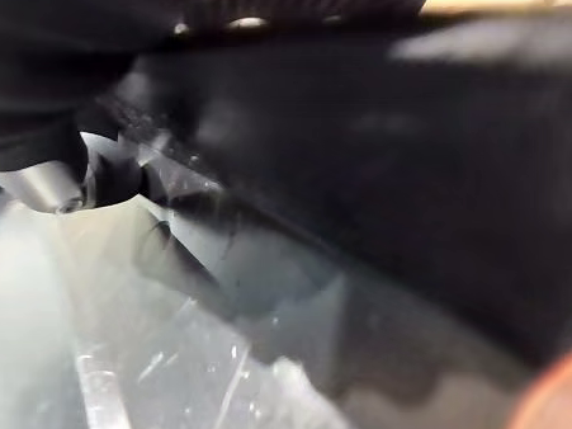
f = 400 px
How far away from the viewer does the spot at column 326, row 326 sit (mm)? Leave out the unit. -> 127
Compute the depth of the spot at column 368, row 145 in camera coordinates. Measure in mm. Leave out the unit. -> 115
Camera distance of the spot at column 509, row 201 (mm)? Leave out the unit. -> 111
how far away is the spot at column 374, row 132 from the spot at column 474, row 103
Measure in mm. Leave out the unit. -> 28
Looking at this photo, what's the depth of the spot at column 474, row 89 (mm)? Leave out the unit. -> 114
